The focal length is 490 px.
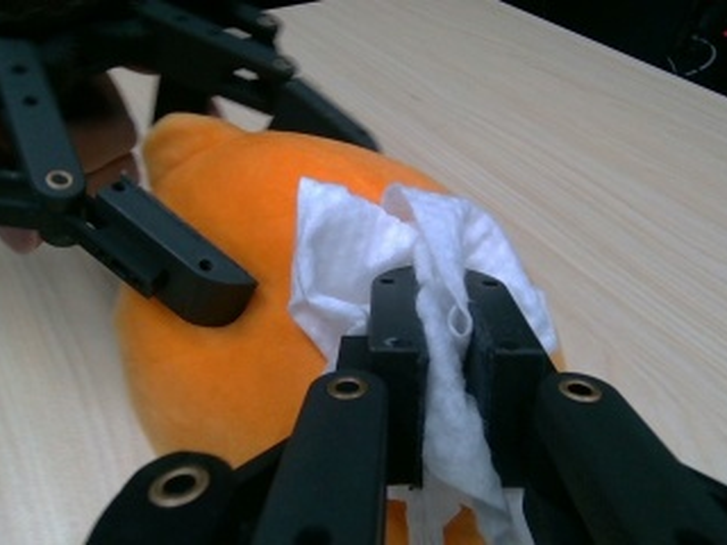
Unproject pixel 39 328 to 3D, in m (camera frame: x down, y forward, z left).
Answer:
(0.025, 0.226, 0.146)

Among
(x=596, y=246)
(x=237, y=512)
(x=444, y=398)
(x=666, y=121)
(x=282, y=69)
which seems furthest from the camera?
(x=666, y=121)

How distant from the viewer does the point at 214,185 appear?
12.6cm

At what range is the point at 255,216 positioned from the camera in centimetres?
11.6

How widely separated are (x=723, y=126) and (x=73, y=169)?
0.472 m

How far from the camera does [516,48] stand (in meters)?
0.482

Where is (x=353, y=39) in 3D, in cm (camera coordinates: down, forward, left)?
(-22.3, 47.3, 0.9)

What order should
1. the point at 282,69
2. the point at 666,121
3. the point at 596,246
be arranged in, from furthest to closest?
the point at 666,121, the point at 596,246, the point at 282,69

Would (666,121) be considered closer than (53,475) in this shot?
No

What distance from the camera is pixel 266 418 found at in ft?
0.319

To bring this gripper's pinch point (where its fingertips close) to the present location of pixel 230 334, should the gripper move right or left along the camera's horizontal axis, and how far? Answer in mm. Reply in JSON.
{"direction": "left", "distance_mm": 41}

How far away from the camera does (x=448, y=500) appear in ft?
0.269

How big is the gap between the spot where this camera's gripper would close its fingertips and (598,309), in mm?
174

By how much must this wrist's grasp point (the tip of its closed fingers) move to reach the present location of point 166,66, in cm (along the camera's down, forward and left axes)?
(-7.7, 5.4, 7.9)

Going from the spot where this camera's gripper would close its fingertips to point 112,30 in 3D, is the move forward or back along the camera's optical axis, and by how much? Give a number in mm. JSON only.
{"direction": "forward", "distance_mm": 42}

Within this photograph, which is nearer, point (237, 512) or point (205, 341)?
point (237, 512)

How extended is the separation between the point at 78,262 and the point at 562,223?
271mm

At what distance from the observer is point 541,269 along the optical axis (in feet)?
0.879

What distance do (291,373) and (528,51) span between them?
1.588ft

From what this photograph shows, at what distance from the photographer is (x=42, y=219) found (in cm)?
11.2

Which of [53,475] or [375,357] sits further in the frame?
[53,475]

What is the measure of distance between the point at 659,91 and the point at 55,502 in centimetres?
51.9

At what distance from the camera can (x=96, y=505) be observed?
0.576 ft

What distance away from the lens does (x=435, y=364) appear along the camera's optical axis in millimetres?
86

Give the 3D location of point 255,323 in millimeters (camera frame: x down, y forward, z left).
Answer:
(11, 103, 22)

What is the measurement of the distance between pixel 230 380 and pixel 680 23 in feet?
5.817

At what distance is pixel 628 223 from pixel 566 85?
0.191 metres
